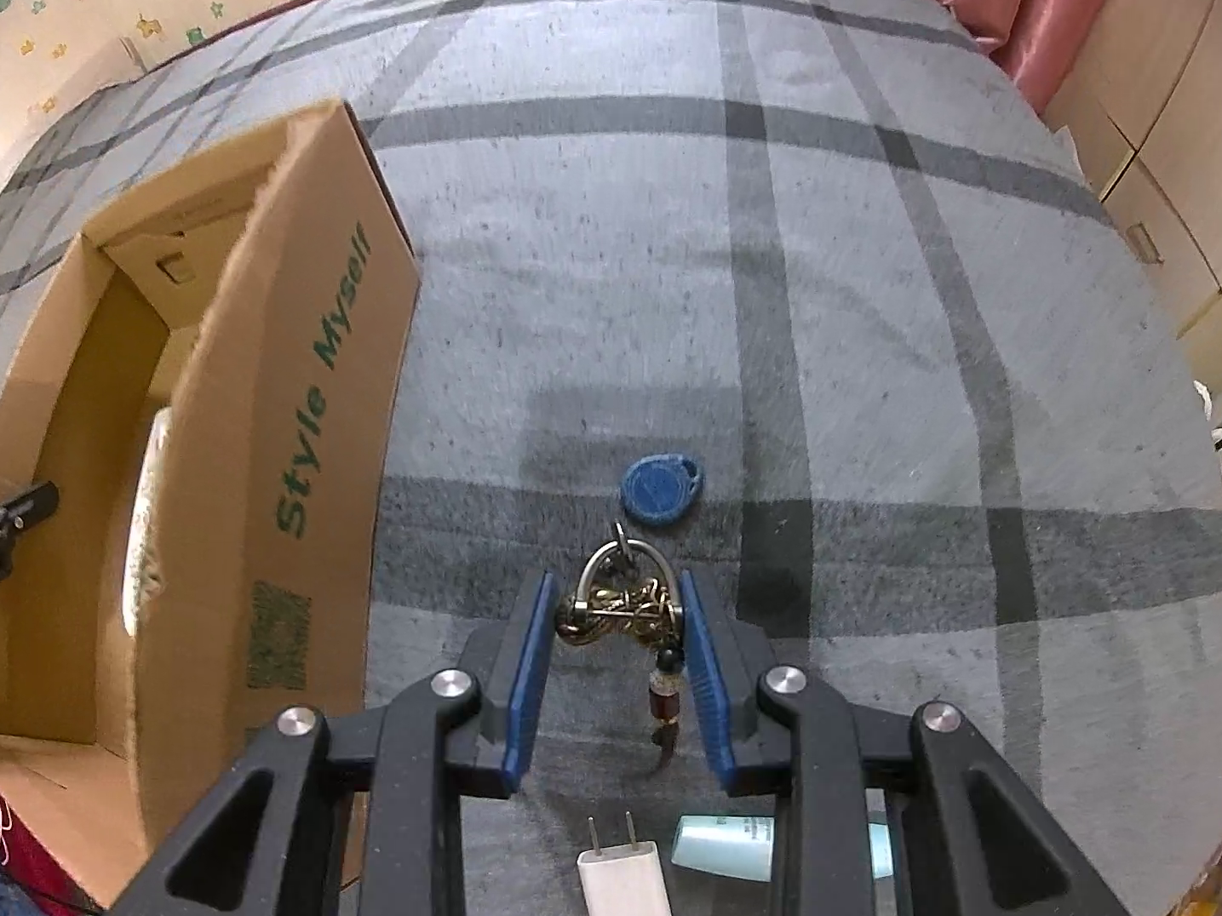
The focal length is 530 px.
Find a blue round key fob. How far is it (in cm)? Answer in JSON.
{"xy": [658, 495], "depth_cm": 20.2}
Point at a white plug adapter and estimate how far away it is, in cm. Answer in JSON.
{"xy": [622, 884], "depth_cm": 12.8}
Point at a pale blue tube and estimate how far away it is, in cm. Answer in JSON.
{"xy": [725, 845], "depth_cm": 13.5}
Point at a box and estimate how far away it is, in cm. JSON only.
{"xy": [319, 403], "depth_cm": 16.1}
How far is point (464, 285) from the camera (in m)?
0.251
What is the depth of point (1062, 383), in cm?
21.3
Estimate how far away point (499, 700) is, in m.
0.074
